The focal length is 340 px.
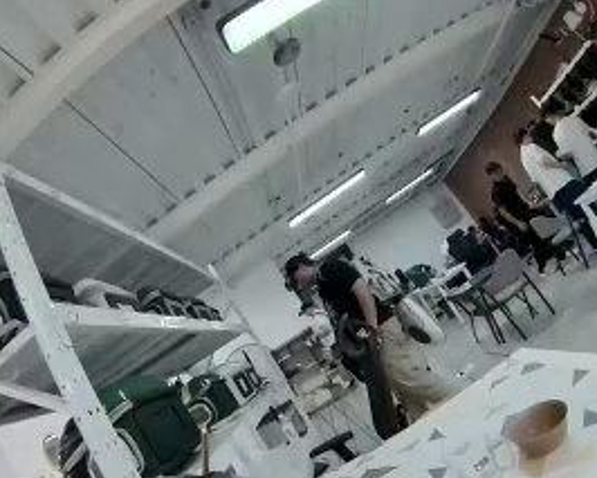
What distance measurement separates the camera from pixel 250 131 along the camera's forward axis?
3.081 meters

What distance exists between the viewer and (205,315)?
68.17 inches

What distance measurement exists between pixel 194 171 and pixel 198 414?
7.520 feet

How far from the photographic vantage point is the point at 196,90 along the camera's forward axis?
2260 mm

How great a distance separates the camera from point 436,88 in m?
4.602

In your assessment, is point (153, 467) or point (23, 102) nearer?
point (153, 467)

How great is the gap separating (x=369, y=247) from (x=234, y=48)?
4.792m

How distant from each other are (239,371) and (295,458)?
0.589 m

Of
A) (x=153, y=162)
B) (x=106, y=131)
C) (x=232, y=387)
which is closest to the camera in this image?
(x=232, y=387)

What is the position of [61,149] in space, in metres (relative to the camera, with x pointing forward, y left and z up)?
(1.810, 1.443, 0.633)

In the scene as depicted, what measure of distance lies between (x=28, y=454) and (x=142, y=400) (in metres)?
4.214

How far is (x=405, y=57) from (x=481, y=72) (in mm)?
2426

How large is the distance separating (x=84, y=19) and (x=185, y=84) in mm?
848

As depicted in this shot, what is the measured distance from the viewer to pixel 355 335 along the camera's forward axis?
135.1 centimetres

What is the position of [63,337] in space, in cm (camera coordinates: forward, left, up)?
(47.2, 40.0, -16.1)

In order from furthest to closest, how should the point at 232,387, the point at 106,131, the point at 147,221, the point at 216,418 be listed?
1. the point at 147,221
2. the point at 106,131
3. the point at 232,387
4. the point at 216,418

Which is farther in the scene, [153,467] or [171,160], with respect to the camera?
[171,160]

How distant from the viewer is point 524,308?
3.625 meters

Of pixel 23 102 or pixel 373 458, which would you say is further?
pixel 23 102

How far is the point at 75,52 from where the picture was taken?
1.341 m

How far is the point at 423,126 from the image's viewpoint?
15.641ft

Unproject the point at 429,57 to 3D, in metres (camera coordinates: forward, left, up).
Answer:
(3.537, -1.434, 1.933)

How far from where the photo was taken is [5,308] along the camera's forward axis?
533 millimetres
